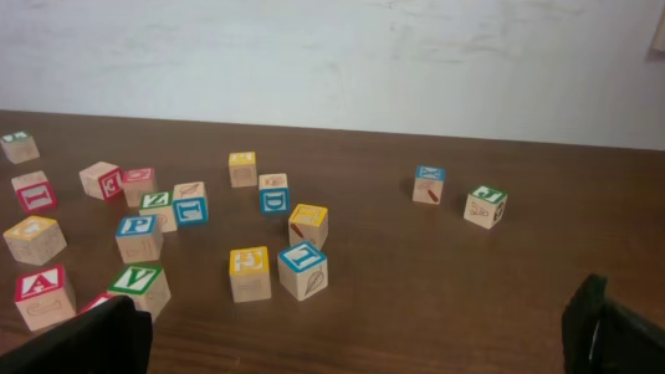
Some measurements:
[request] Which lies at the greater depth: pixel x=587, y=90 or pixel x=250, y=310?
A. pixel x=587, y=90 B. pixel x=250, y=310
[reply] A.
[request] From pixel x=480, y=332, how far is pixel x=624, y=261?
A. 86 millimeters B. 181 millimeters C. 382 millimeters
[reply] B.
[request] Pixel x=117, y=215: less than 600 millimeters from camera?
A. Yes B. No
[reply] A.
